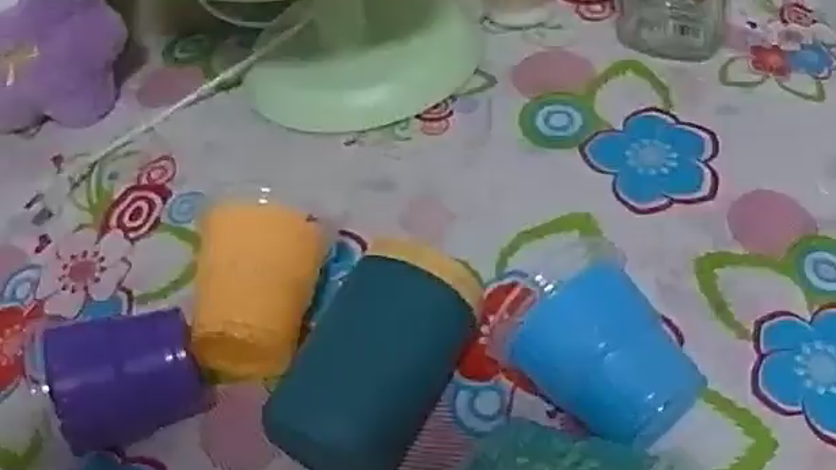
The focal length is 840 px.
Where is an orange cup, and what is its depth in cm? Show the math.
Pixel: (254, 287)
Opposite edges: (244, 383), (268, 201)
Apparent span = √((268 − 244)² + (383 − 201)²) = 184 px
True span ≈ 9.3 cm
Depth = focal length × true span / apparent span = 840 × 9.3 / 184 = 42.5 cm
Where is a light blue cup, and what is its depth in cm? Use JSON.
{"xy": [604, 355], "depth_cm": 35.3}
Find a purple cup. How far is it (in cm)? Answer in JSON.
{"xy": [118, 379], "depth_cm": 36.7}
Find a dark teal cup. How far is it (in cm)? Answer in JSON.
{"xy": [369, 372], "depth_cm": 36.1}
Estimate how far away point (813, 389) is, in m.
0.394
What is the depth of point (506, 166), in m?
0.507
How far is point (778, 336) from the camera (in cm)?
41.5
